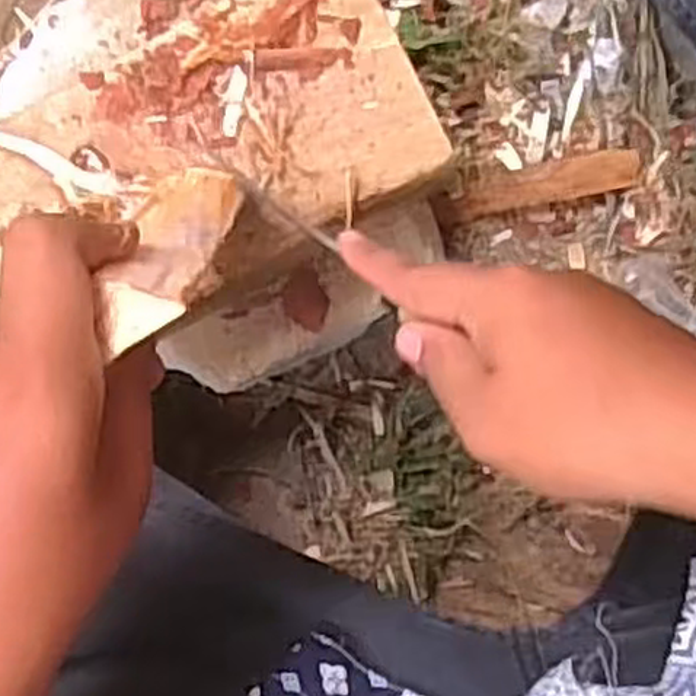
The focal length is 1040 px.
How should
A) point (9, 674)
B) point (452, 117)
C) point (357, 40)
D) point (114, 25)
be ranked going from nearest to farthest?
point (9, 674) → point (357, 40) → point (114, 25) → point (452, 117)

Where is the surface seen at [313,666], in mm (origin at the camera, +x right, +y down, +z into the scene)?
(-13, 122, 407)

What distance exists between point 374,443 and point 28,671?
1.037ft

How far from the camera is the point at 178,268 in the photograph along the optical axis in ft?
1.11

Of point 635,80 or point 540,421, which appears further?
point 635,80

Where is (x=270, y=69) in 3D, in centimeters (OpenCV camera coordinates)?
(-3.5, -12.6, 46.6)

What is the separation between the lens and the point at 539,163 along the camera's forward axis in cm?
59.6

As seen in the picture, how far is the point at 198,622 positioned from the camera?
42.5cm

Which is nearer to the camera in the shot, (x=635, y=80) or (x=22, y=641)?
(x=22, y=641)

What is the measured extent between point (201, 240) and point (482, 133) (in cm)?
27.9

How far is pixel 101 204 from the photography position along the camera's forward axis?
467 mm

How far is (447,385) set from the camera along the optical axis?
0.36 meters

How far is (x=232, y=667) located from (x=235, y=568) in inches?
1.89

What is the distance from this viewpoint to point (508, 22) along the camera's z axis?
1.924ft

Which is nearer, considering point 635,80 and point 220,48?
point 220,48

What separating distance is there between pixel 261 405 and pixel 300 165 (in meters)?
0.18

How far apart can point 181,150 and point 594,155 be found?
244 mm

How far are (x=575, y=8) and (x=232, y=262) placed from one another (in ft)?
0.88

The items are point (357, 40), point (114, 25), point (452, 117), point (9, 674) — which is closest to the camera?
point (9, 674)

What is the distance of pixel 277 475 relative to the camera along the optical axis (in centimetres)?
61.1

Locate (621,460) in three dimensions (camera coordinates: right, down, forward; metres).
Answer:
(0.080, 0.033, 0.306)

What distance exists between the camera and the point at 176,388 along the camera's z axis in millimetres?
613

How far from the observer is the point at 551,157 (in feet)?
1.95
